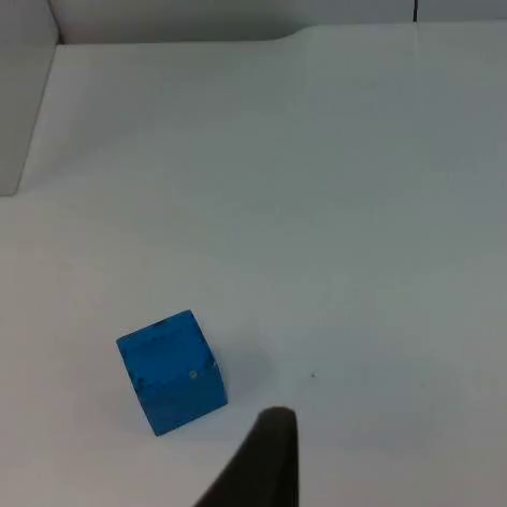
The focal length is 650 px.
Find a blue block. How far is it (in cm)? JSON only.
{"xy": [171, 371], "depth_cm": 39.8}
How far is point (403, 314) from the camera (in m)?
0.481
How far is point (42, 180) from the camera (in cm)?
58.5
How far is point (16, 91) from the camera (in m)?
0.594
